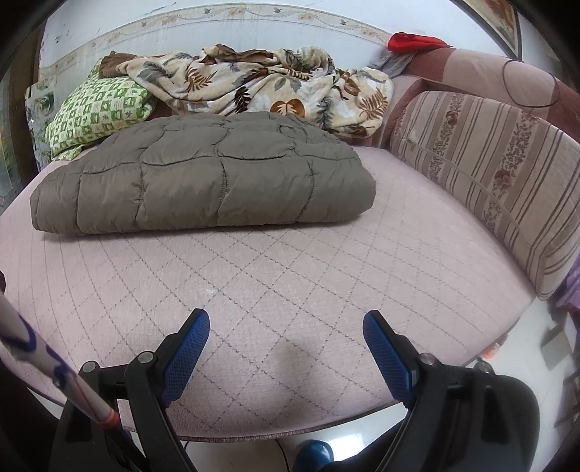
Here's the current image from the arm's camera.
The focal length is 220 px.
Operator: Does the folded grey-brown quilted jacket at (203, 181) or point (301, 89) sit farther from the camera?
A) point (301, 89) B) the folded grey-brown quilted jacket at (203, 181)
Robot: A
Operator: How far back from the lens is point (261, 308)?
A) 19 cm B) 31 cm C) 82 cm D) 51 cm
Robot: A
Operator: Pick the farther one: point (302, 288) or point (253, 321).
A) point (302, 288) B) point (253, 321)
Robot: A
Operator: How far does point (354, 353) lie from the point of view of this shot?
A) 17 cm B) 25 cm
Robot: A
